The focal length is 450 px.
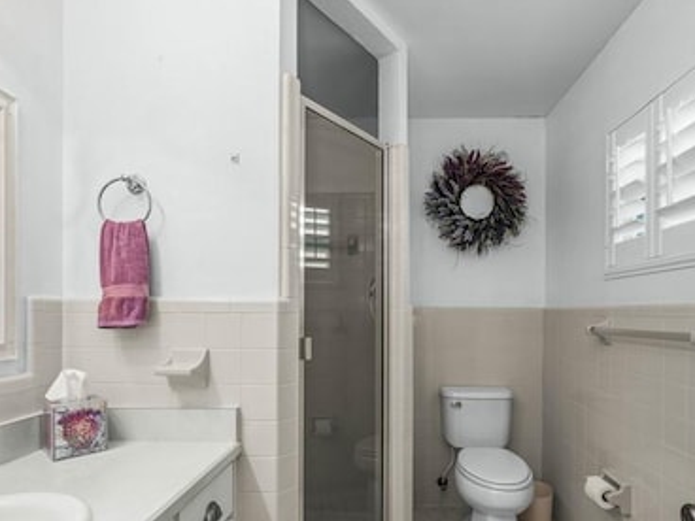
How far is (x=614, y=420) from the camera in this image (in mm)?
1688

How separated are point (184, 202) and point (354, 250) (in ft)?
2.16

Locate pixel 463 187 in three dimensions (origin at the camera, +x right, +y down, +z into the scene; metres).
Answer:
(0.67, -0.39, 2.54)

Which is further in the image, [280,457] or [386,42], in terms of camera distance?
[386,42]

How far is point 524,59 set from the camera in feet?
6.99

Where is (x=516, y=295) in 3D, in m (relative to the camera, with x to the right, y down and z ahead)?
(1.01, 0.22, 2.58)

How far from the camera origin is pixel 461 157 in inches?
102

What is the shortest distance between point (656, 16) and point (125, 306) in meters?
2.00

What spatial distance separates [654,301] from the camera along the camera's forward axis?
1.49 metres

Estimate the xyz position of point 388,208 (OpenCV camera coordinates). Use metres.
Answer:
(0.19, -0.21, 2.00)

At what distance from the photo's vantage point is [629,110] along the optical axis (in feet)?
5.73

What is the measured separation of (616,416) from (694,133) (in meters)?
1.07

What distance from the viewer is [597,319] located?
191 centimetres

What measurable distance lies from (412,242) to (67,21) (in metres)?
1.81

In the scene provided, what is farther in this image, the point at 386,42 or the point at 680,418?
the point at 386,42

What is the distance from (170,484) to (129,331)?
568mm

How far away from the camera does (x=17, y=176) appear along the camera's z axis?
4.35 ft

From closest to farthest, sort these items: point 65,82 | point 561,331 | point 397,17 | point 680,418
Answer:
1. point 680,418
2. point 65,82
3. point 397,17
4. point 561,331

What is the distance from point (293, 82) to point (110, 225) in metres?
0.71

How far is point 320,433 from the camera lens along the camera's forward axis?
5.23ft

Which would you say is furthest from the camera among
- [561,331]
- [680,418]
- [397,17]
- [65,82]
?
[561,331]

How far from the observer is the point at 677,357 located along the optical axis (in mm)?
1332
